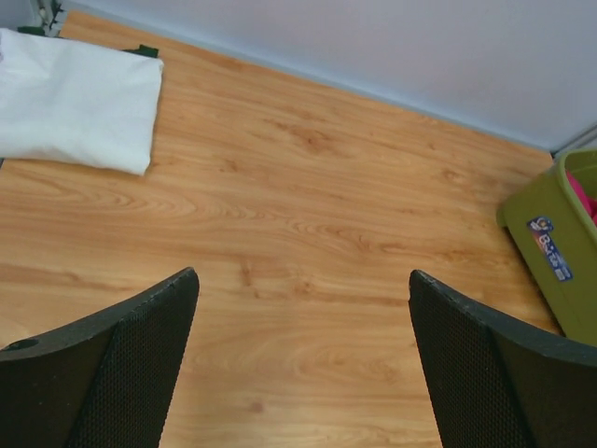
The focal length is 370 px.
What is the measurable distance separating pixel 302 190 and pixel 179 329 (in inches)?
19.45

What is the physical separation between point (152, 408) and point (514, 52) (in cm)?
85.3

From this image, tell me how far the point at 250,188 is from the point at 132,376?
1.621 feet

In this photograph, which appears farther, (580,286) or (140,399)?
(580,286)

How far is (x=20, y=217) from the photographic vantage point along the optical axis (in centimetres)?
43.8

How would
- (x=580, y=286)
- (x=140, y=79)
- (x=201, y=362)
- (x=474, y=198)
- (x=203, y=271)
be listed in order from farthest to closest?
(x=474, y=198) → (x=580, y=286) → (x=140, y=79) → (x=203, y=271) → (x=201, y=362)

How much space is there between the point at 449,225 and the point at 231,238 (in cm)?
42.1

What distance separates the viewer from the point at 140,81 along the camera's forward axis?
53.4cm

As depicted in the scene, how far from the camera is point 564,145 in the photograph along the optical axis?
94.7 centimetres

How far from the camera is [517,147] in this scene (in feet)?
2.960

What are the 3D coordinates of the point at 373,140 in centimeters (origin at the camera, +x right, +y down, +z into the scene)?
(13.6, -17.1, 72.2)

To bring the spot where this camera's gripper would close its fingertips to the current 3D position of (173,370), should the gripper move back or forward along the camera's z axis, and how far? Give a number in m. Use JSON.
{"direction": "back", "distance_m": 0.028}

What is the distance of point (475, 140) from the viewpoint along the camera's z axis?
0.846 meters

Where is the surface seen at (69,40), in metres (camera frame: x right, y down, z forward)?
(-0.340, -0.269, 0.520)

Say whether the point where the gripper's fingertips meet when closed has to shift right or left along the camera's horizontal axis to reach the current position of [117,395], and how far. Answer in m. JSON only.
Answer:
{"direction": "left", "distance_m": 0.043}

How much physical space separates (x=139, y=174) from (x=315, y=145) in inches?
12.10

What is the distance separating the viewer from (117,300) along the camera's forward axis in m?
0.440

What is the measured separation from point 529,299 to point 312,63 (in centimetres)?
62.8

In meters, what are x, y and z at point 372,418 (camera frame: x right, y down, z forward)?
(0.092, 0.262, 0.493)

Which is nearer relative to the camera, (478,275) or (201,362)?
(201,362)

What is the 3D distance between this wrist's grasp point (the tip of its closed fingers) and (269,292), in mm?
376

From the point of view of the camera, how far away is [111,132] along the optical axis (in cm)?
47.7

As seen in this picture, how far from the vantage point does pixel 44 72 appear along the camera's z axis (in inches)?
19.10

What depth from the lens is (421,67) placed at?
0.736 m

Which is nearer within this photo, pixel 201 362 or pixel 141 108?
pixel 201 362

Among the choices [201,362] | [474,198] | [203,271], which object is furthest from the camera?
[474,198]

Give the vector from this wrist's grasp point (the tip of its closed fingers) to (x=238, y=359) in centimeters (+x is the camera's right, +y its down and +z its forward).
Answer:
(-8.4, 14.9, 31.3)
